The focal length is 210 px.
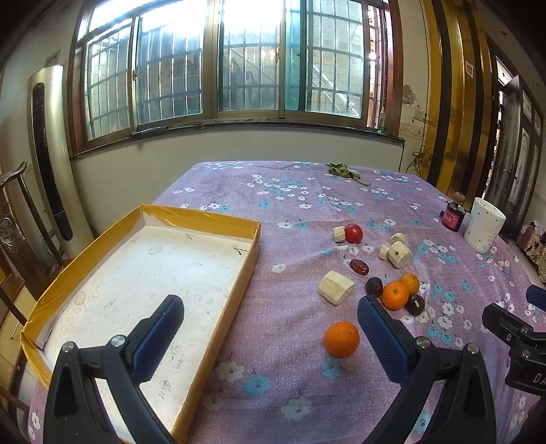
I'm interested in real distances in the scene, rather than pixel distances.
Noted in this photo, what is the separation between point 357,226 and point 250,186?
0.947ft

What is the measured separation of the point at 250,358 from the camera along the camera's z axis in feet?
0.568

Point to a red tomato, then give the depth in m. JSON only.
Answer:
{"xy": [353, 233], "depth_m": 0.310}

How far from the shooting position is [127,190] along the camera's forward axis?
135.2 cm

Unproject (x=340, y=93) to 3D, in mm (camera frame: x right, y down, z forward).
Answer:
(522, -1042, 1216)

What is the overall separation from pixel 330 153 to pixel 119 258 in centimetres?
132.2

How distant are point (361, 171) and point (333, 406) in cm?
70.1

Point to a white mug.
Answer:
[483,230]

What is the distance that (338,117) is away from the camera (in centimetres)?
123.7

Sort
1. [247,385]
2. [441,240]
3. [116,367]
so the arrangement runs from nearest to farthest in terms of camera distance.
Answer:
[116,367] < [247,385] < [441,240]

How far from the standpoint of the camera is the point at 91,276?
0.221 m

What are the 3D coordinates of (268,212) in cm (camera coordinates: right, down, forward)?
(-0.2, -4.3, 40.3)

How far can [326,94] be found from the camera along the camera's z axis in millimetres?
1229

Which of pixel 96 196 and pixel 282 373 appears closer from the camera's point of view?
pixel 282 373

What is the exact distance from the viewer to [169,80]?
112.6 centimetres

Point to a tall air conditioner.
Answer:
(48, 154)

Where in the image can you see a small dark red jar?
[453,218]

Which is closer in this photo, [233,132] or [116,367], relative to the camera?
[116,367]

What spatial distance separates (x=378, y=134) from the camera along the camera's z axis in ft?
3.864

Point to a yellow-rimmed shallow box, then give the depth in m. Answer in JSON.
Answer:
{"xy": [201, 219], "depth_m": 0.317}

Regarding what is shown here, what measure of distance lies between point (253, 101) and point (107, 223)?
1628 millimetres

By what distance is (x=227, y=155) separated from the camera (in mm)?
1272

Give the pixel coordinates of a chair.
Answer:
(22, 256)
